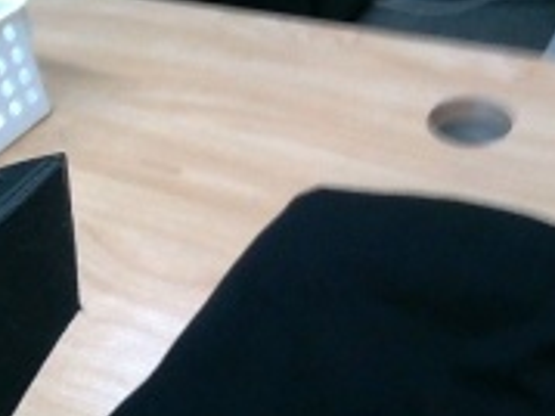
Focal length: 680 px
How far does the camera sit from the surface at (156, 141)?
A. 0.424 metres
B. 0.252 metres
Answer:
A
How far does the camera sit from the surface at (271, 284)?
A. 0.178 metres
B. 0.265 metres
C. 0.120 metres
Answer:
B
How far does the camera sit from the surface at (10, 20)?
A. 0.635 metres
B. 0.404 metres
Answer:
B
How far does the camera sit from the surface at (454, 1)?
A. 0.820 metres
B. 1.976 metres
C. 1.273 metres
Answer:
B
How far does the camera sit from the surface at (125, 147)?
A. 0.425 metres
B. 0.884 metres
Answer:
A
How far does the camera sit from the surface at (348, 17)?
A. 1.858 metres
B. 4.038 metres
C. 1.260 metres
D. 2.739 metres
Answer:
A
